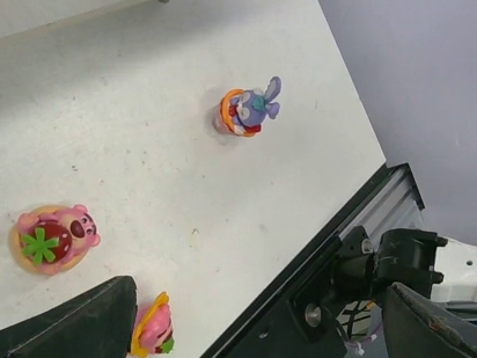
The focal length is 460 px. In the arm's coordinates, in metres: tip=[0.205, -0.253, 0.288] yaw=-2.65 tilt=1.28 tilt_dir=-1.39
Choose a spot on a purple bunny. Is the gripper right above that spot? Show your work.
Purple bunny: at (254, 106)
Going straight down, the gripper lands at: (6, 325)
Gap right in the image ≈ 0.171 m
Gap up in the image ≈ 0.224 m
Image right, in the arm's axes = (cos(yaw), sin(yaw)) = (cos(-2.65), sin(-2.65)) = (-0.882, -0.472)
Image up, in the arm's axes = (-sin(yaw), cos(yaw)) = (0.472, -0.882)
Move = gap right × image right + gap up × image up = 0.171 × (-0.882, -0.472) + 0.224 × (0.472, -0.882) = (-0.045, -0.278) m
New position = tip + move = (0.205, -0.253) + (-0.045, -0.278) = (0.160, -0.531) m
Distance to move = √((-0.045)² + (-0.278)²) = 0.282 m
Lined up (within 0.02 m)? 0.282 ≥ 0.02, so no
